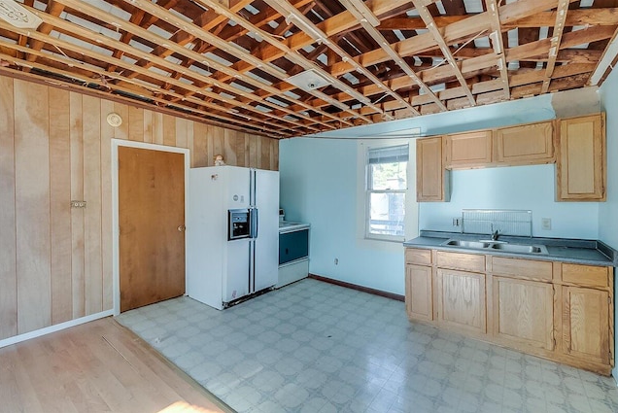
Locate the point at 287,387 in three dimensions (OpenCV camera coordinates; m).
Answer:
(-0.17, 1.42, 2.19)

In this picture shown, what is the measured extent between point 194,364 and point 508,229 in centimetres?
359

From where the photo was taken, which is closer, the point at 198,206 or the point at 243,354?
the point at 243,354

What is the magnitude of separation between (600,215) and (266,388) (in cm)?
348

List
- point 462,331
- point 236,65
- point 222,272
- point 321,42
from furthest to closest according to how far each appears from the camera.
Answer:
point 222,272, point 462,331, point 236,65, point 321,42

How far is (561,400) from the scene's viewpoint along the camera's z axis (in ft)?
6.66

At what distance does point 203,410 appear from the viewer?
1.95 m

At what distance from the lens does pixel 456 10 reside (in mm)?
1891

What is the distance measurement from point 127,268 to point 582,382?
472 centimetres

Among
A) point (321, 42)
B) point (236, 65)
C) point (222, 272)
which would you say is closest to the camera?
point (321, 42)

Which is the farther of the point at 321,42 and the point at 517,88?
the point at 517,88

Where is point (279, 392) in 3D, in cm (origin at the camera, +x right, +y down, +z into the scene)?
(-23, 143, 214)

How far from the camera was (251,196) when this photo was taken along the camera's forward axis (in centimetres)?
399

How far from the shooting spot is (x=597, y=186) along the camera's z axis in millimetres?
2552

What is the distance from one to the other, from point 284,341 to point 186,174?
2.71m

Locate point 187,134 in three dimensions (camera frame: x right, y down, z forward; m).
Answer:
(-1.78, -1.05, 4.07)

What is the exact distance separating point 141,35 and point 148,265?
2.86 m

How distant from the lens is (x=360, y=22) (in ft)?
5.82

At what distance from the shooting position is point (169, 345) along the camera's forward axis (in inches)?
110

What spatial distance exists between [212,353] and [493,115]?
4055 mm

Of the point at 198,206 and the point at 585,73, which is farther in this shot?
the point at 198,206

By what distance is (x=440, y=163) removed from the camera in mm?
3405

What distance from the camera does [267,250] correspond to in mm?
4265
